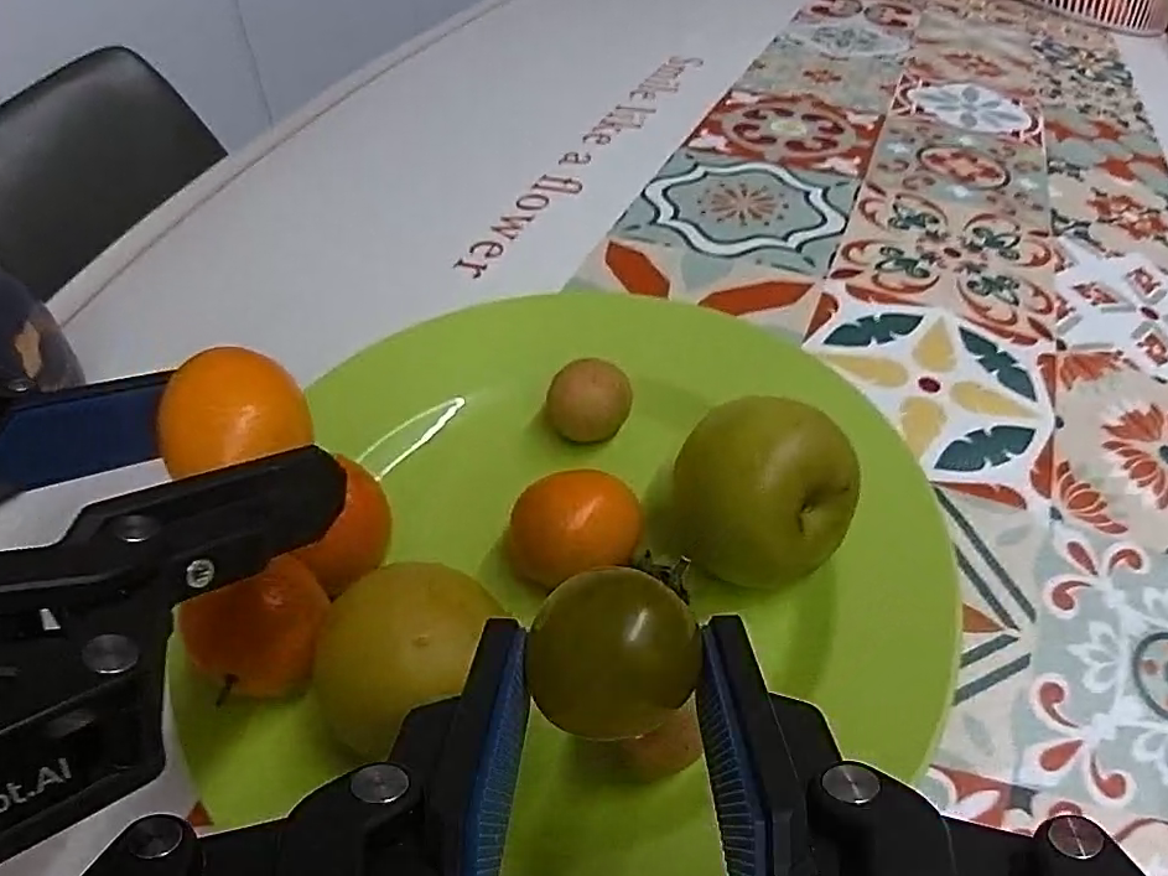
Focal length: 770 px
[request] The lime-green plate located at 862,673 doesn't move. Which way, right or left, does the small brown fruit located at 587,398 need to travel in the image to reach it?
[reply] Right.
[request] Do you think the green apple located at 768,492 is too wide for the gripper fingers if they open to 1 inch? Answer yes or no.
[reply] Yes.
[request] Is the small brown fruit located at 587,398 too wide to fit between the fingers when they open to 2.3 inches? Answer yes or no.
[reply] No.
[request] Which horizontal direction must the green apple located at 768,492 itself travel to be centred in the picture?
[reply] Left.
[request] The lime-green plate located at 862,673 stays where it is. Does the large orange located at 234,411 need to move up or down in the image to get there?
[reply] Down.
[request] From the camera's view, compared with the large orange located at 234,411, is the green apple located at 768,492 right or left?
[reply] Right.
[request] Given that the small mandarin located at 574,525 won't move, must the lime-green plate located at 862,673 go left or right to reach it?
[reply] Left.
